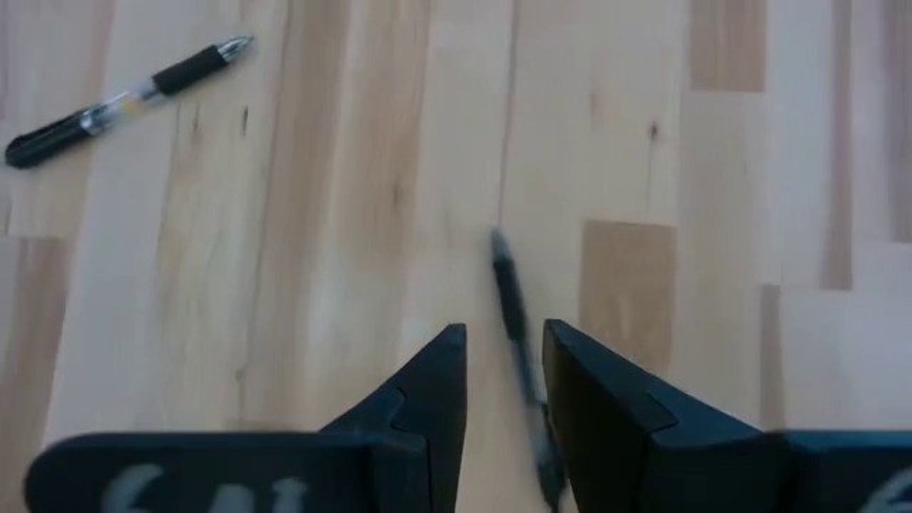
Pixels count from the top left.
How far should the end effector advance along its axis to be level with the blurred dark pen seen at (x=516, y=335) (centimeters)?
10.8 centimeters
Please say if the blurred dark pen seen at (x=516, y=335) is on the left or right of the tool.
Right
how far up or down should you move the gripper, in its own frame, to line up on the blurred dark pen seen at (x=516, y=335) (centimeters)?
5.8 centimeters down
